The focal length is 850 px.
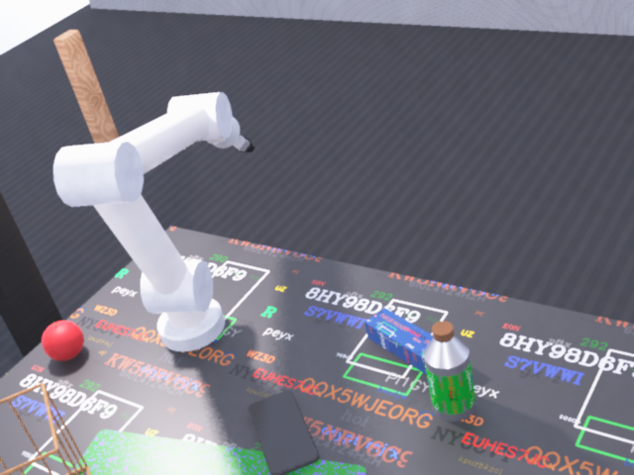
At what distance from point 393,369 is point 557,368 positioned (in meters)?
0.254

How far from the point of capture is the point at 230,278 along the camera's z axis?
1.672 metres

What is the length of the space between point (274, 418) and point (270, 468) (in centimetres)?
9.9

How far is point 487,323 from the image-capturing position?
1.421m

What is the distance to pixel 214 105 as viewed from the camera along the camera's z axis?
1.616m

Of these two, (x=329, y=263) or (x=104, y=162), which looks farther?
(x=329, y=263)

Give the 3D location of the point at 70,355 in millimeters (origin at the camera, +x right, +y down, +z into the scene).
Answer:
(-444, 213, 1541)

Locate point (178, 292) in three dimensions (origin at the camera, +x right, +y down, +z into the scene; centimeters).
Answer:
(-23.5, 9.4, 145.6)

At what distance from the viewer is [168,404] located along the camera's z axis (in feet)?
4.650

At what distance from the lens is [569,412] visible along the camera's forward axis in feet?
4.051

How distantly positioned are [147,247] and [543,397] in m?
0.652

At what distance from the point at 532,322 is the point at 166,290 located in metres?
0.612

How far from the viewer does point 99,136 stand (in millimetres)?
2463

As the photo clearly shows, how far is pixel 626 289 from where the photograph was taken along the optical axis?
2729mm

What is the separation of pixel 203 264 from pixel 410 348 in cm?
39.7

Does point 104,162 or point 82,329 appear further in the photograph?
point 82,329

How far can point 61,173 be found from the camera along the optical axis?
4.044ft

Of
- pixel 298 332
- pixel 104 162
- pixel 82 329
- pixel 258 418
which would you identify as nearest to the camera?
pixel 104 162

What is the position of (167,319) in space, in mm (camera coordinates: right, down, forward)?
(-270, 148, 1548)

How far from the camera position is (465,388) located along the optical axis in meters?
1.232

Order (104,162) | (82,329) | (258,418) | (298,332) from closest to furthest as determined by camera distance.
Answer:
1. (104,162)
2. (258,418)
3. (298,332)
4. (82,329)

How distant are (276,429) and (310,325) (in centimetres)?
25.0
